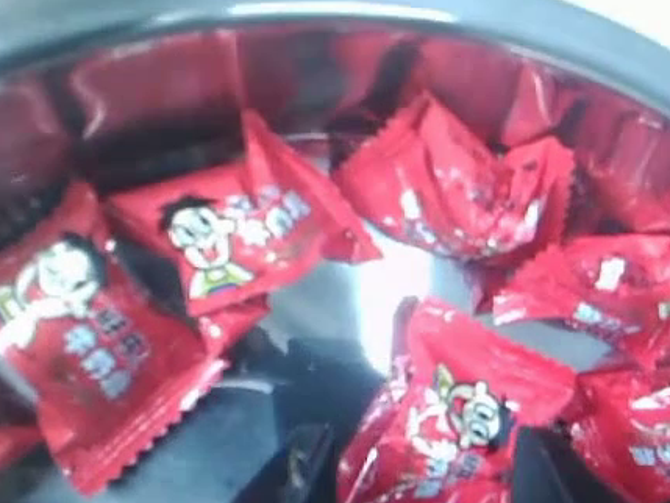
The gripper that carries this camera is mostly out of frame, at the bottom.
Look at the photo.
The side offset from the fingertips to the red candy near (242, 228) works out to three centimetres to the left.
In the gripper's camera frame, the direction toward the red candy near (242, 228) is up.
